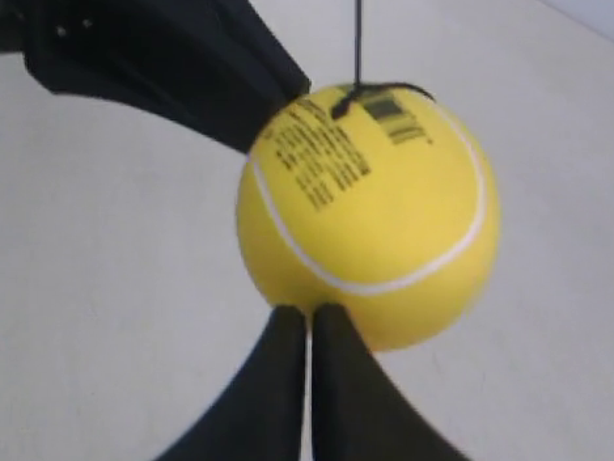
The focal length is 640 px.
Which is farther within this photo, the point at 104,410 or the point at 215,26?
the point at 104,410

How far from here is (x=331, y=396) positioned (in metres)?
0.087

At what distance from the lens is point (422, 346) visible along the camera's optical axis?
0.306 m

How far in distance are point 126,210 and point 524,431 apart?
246mm

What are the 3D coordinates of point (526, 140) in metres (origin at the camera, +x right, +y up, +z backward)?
(0.157, 0.064, -0.457)

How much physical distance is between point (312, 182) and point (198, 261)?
0.801ft

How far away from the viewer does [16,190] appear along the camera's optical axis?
40.1 cm

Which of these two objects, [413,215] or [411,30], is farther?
[411,30]

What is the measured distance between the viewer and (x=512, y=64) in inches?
22.16

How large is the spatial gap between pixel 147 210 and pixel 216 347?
119 millimetres

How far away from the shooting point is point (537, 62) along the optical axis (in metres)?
0.569

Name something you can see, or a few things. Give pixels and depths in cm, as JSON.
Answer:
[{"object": "ball", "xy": [372, 231], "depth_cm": 11.3}]

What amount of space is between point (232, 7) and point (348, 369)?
89 millimetres

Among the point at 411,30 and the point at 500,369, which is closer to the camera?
the point at 500,369

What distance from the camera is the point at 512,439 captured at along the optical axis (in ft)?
0.882

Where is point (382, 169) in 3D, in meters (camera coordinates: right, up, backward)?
(0.014, 0.011, -0.115)

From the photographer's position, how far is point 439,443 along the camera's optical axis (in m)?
0.076

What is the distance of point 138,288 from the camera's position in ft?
1.096
